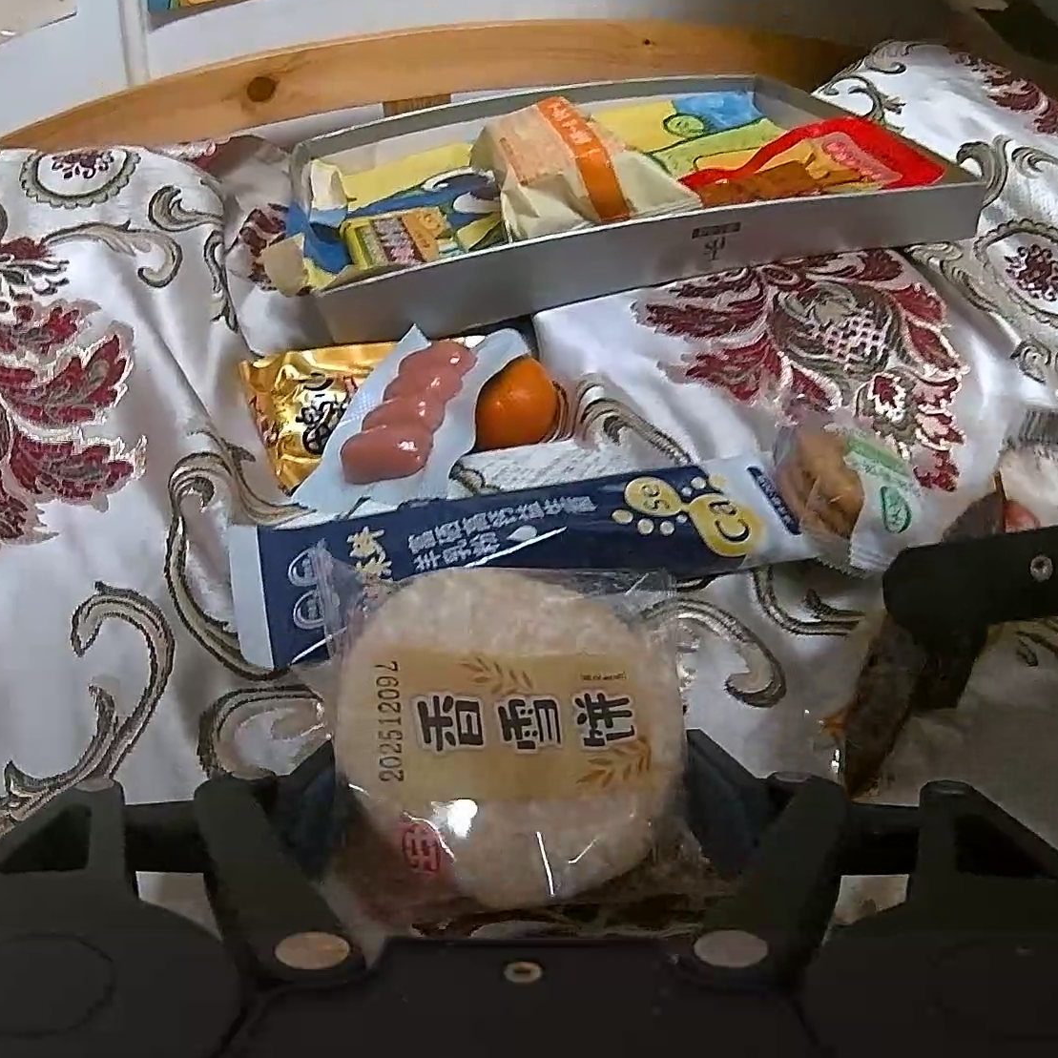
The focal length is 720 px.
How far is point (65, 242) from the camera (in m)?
0.239
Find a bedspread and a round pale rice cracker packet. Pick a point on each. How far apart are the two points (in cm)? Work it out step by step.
Bedspread: pixel (3, 439), depth ≈ 18.4 cm
Round pale rice cracker packet: pixel (512, 852), depth ≈ 12.0 cm
Gap in the image plane ≈ 19.2 cm
Depth gap = 18.4 − 12.0 = 6.4 cm
Straight-line distance = √(gap in the image plane² + depth gap²) = √(19.2² + 6.4²) = 20.2 cm
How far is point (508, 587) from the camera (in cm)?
15.0
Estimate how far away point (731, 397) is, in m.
0.238
